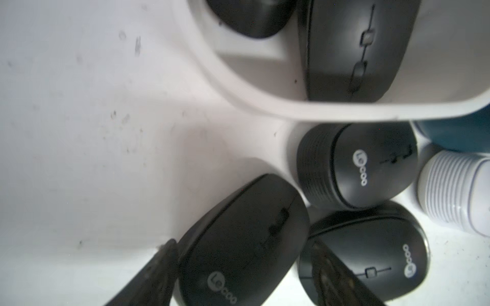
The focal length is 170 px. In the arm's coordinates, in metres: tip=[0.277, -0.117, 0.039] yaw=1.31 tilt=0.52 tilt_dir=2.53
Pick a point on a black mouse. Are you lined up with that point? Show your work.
Black mouse: pixel (239, 252)
Spot straight below the gripper: (243, 246)
Gap right in the image ≈ -0.003 m
Gap up in the image ≈ -0.002 m
Image right, in the arm's axes = (cos(yaw), sin(yaw)) = (cos(1.31), sin(1.31)) = (0.258, 0.966)
Image up, in the arm's axes = (-sin(yaw), cos(yaw)) = (-0.966, 0.258)
Move = gap right * image right + gap up * image up = -0.003 * (0.258, 0.966) + (-0.002) * (-0.966, 0.258) = (0.001, -0.003) m
Target = tip + move = (0.277, -0.117) + (0.001, -0.003) = (0.278, -0.120) m
Length of the move = sqrt(0.001^2 + (-0.003)^2) = 0.003 m
Lined up (within 0.02 m)? 0.003 < 0.02, so yes
